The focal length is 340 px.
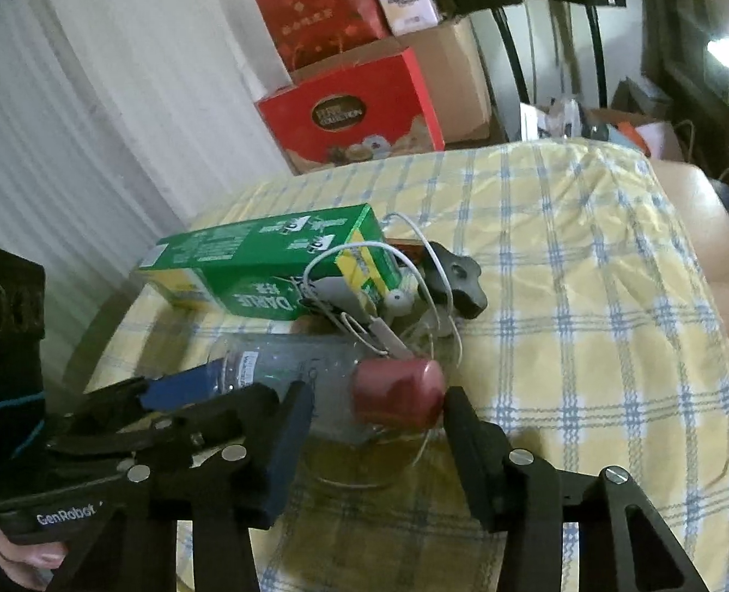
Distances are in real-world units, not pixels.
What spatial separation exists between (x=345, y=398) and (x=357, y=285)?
5.4 centimetres

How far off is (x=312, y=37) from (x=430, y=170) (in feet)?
1.687

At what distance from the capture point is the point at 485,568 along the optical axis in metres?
0.087

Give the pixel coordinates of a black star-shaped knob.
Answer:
(461,279)

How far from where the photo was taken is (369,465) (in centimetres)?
13.3

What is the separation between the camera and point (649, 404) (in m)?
0.097

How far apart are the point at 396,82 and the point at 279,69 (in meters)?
0.284

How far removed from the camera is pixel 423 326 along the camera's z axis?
163mm

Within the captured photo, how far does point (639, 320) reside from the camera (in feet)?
0.395

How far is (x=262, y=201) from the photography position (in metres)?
0.363

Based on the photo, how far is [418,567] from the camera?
9.6cm

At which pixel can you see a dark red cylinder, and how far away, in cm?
(399,394), 11.0 cm

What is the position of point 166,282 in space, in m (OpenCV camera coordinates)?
(-0.164, -0.012, 0.243)

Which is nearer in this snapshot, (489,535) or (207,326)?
(489,535)

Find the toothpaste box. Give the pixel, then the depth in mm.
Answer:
[254, 262], 170 mm

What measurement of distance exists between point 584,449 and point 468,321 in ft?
0.278

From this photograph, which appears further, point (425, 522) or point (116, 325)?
point (116, 325)

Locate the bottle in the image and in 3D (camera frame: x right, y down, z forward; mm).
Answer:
[276, 360], at (-40, 29, 146)

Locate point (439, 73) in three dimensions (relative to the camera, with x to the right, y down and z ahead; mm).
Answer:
(141, -431, 532)

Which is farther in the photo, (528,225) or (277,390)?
(528,225)

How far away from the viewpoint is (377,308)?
0.166 m
